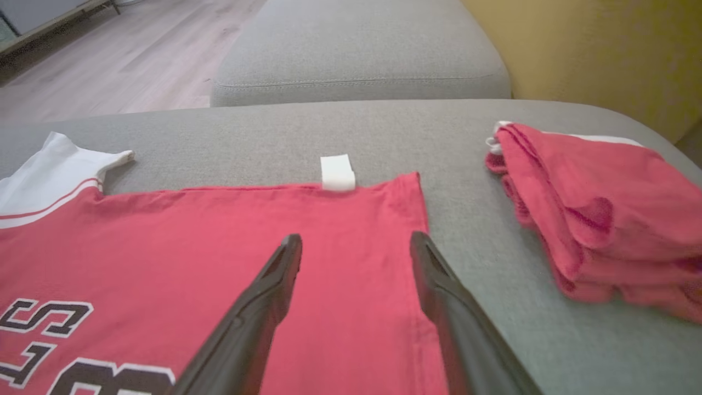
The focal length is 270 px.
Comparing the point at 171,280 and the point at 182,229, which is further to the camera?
the point at 182,229

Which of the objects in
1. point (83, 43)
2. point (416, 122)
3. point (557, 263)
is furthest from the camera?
point (83, 43)

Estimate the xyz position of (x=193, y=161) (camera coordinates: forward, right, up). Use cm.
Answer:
(25.5, -15.0, 5.5)

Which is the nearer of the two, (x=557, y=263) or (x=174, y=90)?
(x=557, y=263)

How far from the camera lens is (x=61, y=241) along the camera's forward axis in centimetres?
20.3

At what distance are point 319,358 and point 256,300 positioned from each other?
92 mm

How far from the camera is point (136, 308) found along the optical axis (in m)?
0.17

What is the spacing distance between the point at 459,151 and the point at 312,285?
0.600ft

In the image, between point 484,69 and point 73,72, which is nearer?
point 484,69

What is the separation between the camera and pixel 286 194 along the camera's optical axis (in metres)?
0.21

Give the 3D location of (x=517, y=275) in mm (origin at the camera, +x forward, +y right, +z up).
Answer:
(174, 108, -36)

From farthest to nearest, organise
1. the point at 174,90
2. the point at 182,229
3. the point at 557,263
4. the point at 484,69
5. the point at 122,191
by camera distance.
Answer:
the point at 174,90 > the point at 484,69 > the point at 122,191 > the point at 182,229 > the point at 557,263

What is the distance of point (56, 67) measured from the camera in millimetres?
1528

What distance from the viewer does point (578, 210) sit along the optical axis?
145 mm

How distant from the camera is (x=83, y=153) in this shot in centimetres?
28.0

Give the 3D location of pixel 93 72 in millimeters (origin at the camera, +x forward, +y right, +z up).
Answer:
(1413, -1423, 813)

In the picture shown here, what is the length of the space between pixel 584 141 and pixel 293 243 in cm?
25.5

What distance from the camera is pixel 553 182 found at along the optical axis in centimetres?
16.0

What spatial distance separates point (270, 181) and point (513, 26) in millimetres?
564

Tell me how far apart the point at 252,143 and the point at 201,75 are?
1322mm

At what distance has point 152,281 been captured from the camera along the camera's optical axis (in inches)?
7.02

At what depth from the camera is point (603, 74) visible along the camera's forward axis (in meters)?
0.38

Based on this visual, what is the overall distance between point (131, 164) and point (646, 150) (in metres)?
0.47
